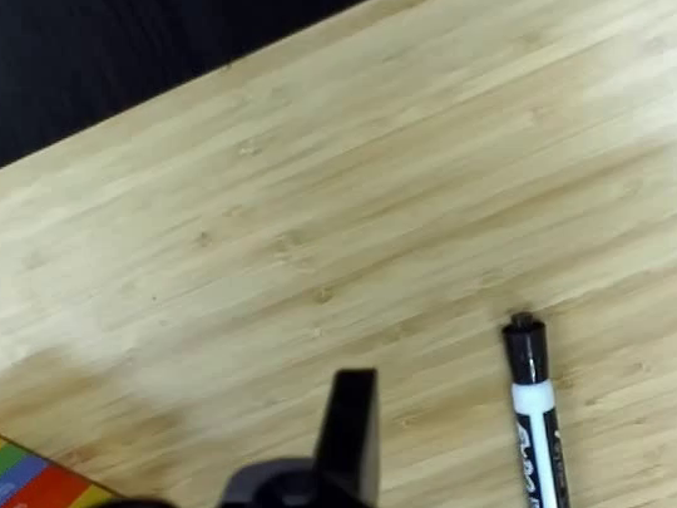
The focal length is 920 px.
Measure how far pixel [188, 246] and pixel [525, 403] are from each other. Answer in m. about 0.158 meters
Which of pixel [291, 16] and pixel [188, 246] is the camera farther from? pixel [291, 16]
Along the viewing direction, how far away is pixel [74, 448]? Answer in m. about 0.439 meters
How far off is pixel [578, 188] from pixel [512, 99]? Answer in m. about 0.045 meters
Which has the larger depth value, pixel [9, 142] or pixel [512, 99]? pixel [9, 142]
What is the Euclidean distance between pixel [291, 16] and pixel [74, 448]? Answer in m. about 0.838 meters
